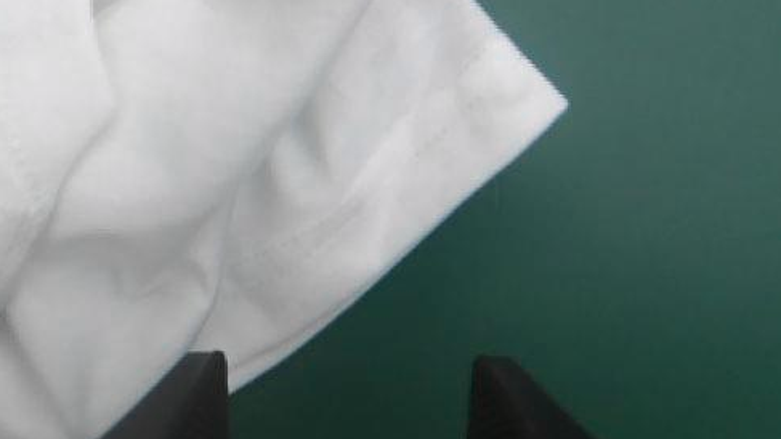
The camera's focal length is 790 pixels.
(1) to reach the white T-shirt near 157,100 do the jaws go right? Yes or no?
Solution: no
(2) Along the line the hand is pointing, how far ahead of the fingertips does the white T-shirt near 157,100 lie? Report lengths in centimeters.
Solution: 5.1 centimeters
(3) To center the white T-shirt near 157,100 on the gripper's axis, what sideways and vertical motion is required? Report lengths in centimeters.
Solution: left by 3.7 centimeters / up by 3.7 centimeters
